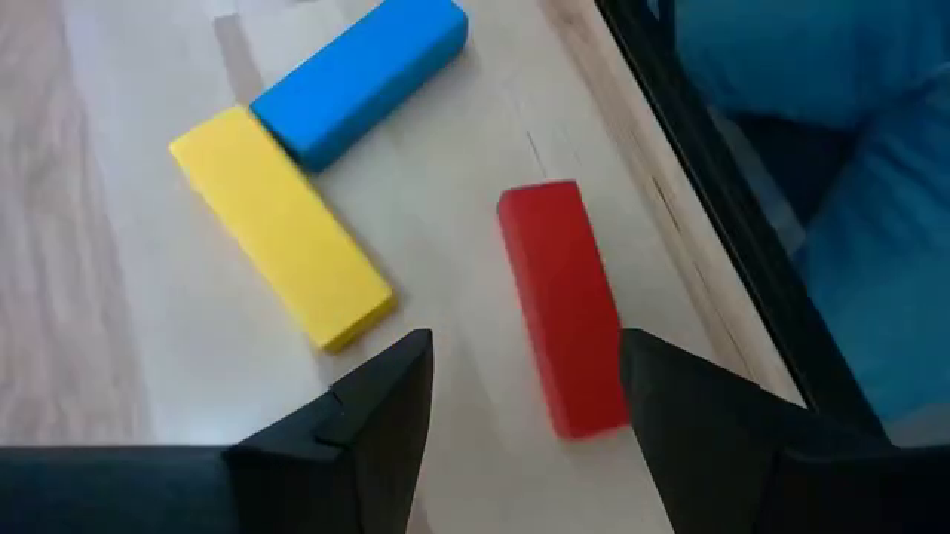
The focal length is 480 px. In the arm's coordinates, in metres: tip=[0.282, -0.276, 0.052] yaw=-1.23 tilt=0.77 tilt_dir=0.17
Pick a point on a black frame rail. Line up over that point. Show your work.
Black frame rail: at (722, 196)
Where the gripper would land: (493, 384)
Error right in the image ≈ 0.084 m
Error up in the image ≈ 0.068 m
Image right, in the arm's axes = (cos(yaw), sin(yaw)) = (cos(-1.23), sin(-1.23)) = (0.334, -0.942)
Image up, in the arm's axes = (-sin(yaw), cos(yaw)) = (0.942, 0.334)
Move = error right × image right + error up × image up = 0.084 × (0.334, -0.942) + 0.068 × (0.942, 0.334) = (0.092, -0.056) m
Target = tip + move = (0.282, -0.276) + (0.092, -0.056) = (0.374, -0.332) m
Distance to move = √(0.092² + (-0.056)²) = 0.108 m
Already lined up (within 0.02 m)? 0.108 ≥ 0.02, so no
